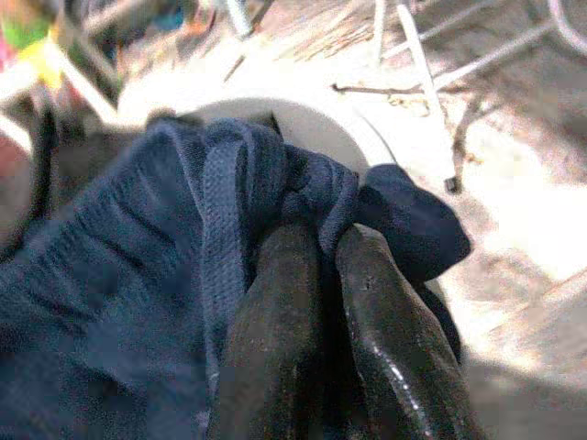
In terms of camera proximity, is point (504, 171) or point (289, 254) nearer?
point (289, 254)

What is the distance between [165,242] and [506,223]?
802 millimetres

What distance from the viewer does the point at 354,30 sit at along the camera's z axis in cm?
139.6

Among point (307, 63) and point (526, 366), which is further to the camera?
point (307, 63)

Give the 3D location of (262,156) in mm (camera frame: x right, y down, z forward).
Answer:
(-8, -15, 90)

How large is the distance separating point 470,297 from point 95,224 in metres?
0.724

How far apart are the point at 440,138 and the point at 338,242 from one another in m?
0.852

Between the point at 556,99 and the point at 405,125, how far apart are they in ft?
1.141

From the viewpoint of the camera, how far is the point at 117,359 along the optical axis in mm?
102

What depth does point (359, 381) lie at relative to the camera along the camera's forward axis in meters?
0.063

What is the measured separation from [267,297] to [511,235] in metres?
0.806

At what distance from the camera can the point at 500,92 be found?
3.114 ft

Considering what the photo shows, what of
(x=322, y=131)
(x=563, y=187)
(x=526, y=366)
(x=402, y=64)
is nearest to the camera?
(x=322, y=131)

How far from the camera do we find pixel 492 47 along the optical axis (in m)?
1.052

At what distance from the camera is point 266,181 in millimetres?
90

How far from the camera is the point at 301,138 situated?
27.8cm

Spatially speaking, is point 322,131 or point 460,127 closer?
point 322,131

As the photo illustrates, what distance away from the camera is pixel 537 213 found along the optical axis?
0.747 meters

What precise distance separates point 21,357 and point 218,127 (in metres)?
0.086

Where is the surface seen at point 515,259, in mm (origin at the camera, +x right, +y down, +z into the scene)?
(423, 77, 708)

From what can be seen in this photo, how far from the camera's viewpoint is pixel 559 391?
1.871 feet

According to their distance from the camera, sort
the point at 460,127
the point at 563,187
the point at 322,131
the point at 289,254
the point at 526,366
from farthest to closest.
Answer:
the point at 460,127
the point at 563,187
the point at 526,366
the point at 322,131
the point at 289,254

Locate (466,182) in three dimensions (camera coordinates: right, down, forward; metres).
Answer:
(0.390, -0.084, 0.842)
